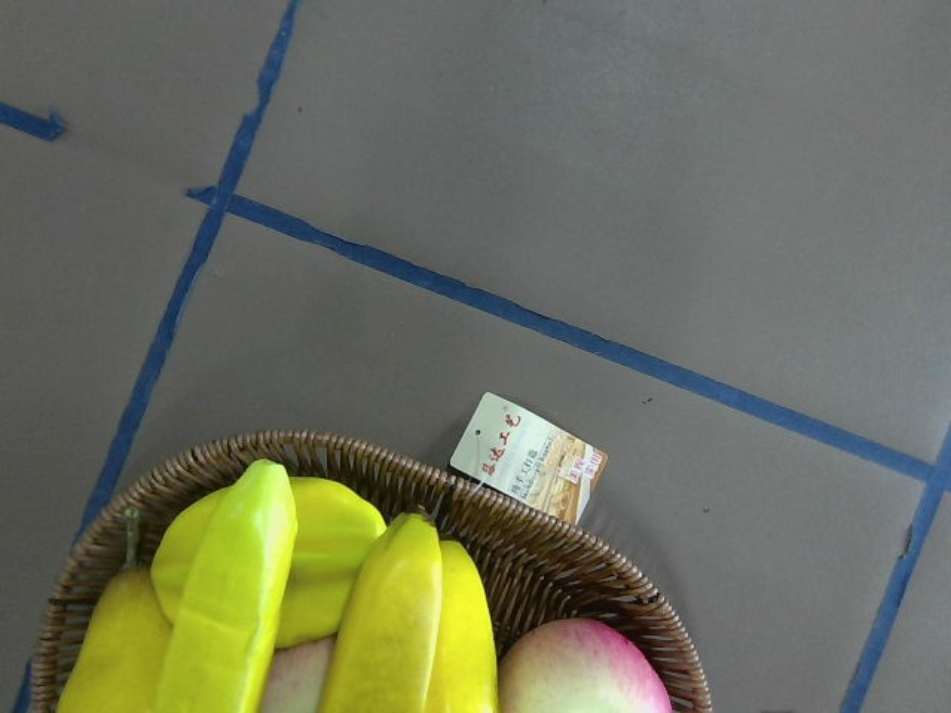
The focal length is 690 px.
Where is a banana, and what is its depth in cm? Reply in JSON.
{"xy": [381, 664], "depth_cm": 25.7}
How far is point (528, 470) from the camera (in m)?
0.346
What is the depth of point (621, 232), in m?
0.358
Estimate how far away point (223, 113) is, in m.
0.354
